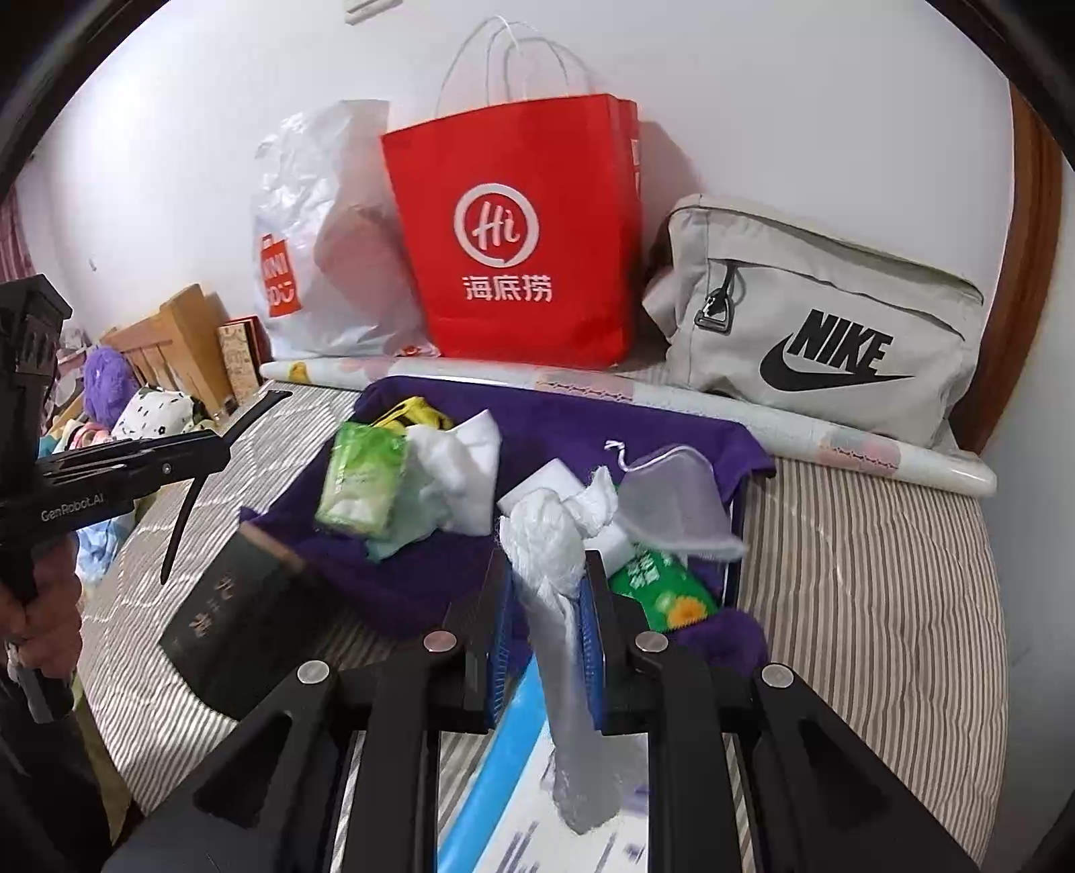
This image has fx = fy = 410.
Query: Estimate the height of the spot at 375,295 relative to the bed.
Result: 10 cm
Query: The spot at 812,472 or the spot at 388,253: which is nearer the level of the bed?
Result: The spot at 812,472
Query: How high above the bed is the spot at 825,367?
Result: 8 cm
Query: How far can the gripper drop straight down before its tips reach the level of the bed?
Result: 12 cm
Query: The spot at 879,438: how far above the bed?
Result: 4 cm
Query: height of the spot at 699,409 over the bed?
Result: 4 cm
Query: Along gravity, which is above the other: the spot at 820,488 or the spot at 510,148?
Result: The spot at 510,148
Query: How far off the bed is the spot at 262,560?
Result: 6 cm
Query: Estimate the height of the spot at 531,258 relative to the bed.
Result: 13 cm
